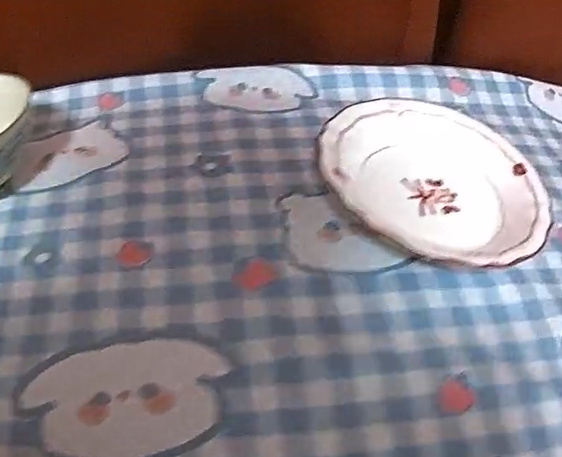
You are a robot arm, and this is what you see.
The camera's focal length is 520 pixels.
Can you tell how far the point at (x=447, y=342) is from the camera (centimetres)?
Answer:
29.8 cm
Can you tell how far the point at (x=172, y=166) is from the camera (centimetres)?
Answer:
38.7 cm
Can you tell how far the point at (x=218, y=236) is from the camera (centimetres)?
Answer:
33.9 cm
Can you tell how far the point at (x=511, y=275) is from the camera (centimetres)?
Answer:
33.9 cm
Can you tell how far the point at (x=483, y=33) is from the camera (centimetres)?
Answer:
49.2 cm
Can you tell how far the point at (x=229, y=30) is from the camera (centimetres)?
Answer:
45.9 cm
